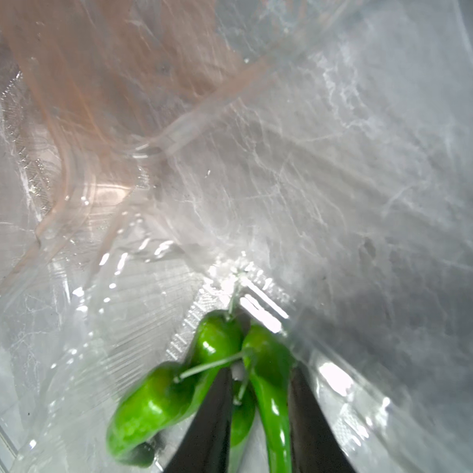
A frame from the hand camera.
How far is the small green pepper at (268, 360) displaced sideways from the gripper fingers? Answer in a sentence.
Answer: I'd say 3 millimeters right.
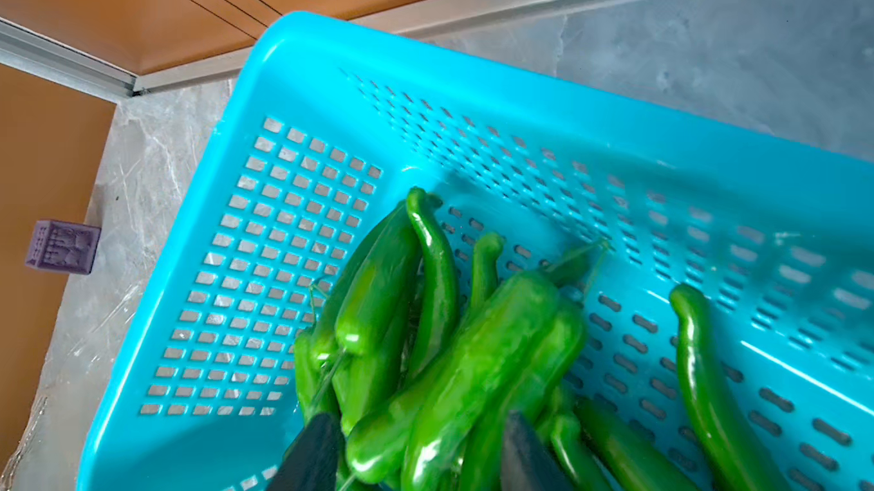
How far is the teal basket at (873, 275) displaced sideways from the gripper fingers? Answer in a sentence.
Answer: I'd say 88 millimeters right.
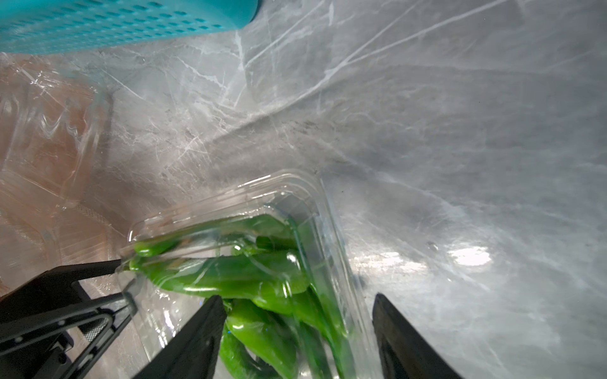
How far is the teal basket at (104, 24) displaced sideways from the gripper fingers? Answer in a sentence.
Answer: I'd say 119 millimeters left.
